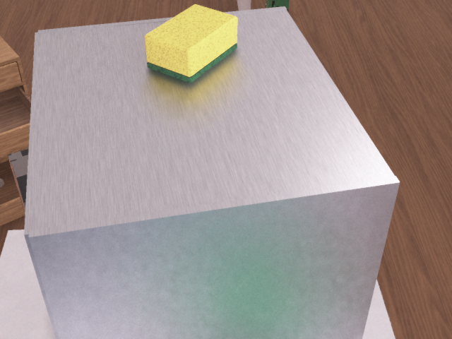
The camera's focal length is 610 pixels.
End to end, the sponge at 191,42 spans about 10.2 centimeters.
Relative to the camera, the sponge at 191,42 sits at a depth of 58.8 centimeters.
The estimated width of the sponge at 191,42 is 6.7 centimeters.
